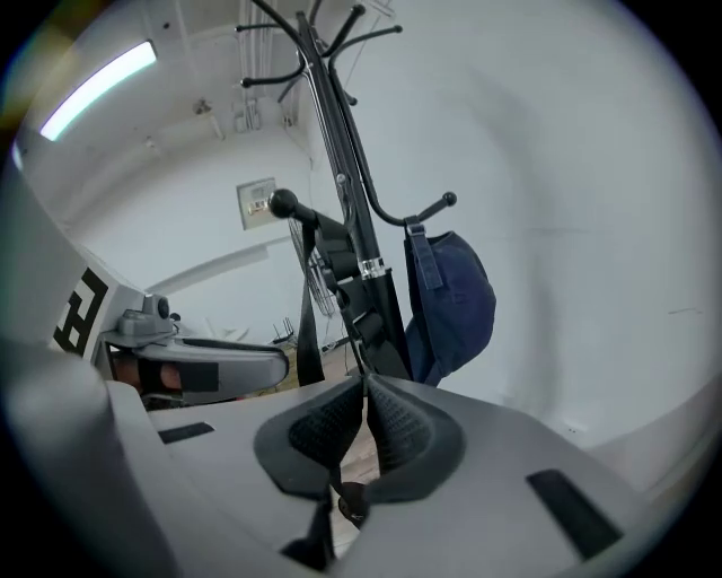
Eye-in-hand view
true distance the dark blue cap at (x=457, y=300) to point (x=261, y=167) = 278.8 cm
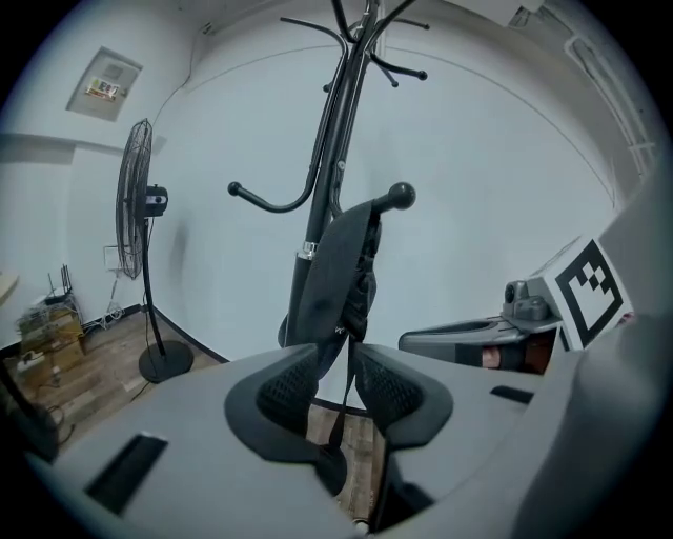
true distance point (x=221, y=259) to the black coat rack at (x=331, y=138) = 92.0 cm
